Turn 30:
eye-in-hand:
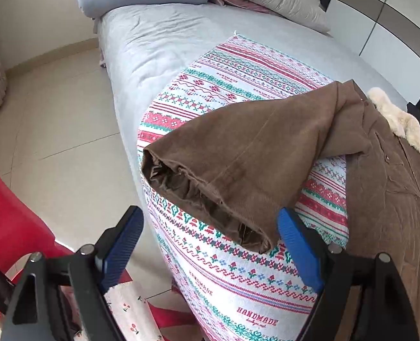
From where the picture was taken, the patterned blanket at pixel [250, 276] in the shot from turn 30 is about 0.150 meters away.
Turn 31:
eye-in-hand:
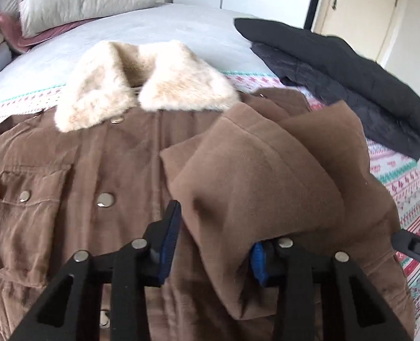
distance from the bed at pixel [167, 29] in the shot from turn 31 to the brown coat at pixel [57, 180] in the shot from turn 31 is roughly 0.675 meters
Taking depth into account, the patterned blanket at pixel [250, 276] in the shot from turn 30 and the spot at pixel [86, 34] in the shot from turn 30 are 1.567 meters apart.
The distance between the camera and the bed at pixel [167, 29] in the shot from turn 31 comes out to 0.582 meters.
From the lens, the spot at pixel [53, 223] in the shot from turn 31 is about 0.144 meters away.
